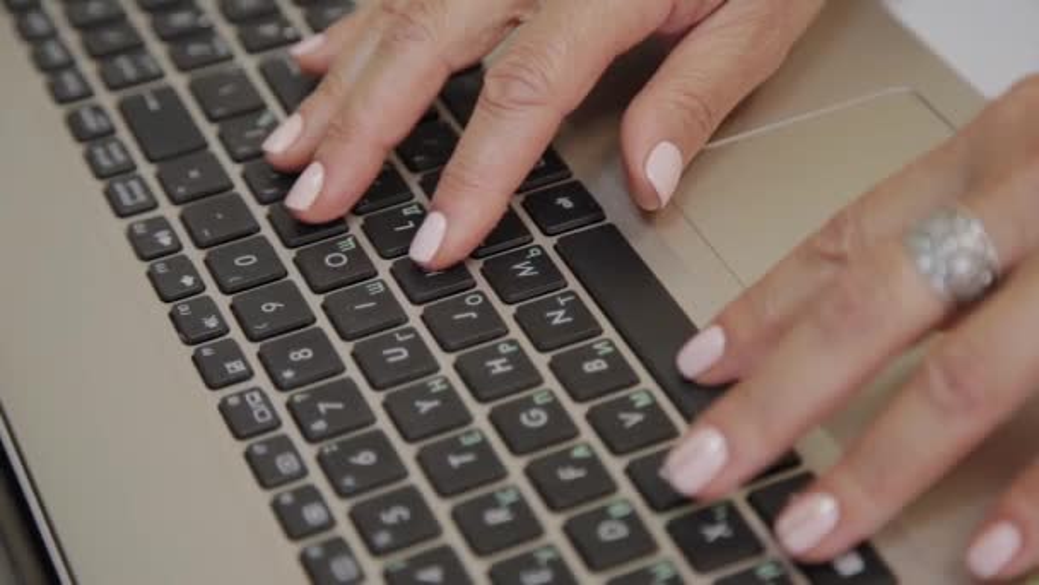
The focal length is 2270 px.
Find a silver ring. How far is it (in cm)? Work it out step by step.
Pixel: (954, 254)
Opposite edges: (927, 218), (983, 295)
Span in pixels = sqrt((983 - 927)^2 + (295 - 218)^2) = 95 px
True span ≈ 2.3 cm
Distance from the camera = focal length * true span / span in pixels = 2270 * 2.3 / 95 = 55.0 cm
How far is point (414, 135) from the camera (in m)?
0.651
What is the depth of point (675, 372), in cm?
56.8
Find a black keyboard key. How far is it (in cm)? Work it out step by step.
Pixel: (636, 308)
Opposite edges: (583, 231), (704, 407)
Span in pixels = sqrt((704 - 583)^2 + (407 - 231)^2) = 214 px
True span ≈ 5.5 cm
Distance from the camera = focal length * true span / span in pixels = 2270 * 5.5 / 214 = 58.3 cm
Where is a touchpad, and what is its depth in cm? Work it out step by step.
Pixel: (800, 177)
Opposite edges: (698, 228), (933, 112)
Span in pixels = sqrt((933 - 698)^2 + (228 - 112)^2) = 262 px
True span ≈ 7.3 cm
Distance from the camera = focal length * true span / span in pixels = 2270 * 7.3 / 262 = 63.2 cm
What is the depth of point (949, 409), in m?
0.533
